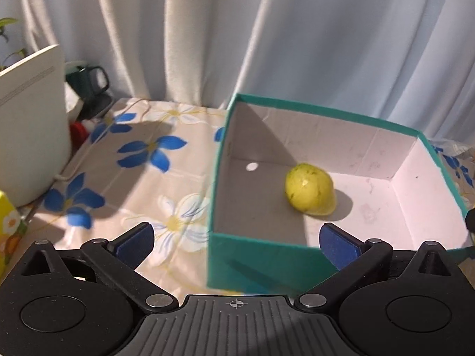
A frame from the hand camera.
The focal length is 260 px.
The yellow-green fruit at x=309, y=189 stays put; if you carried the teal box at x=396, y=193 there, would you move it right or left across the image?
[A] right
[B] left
[B] left
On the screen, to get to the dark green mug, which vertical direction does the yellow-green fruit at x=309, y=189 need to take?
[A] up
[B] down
[A] up
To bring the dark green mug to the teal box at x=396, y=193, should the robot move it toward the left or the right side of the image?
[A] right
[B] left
[A] right
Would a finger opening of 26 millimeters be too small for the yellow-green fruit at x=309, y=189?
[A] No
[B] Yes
[B] Yes
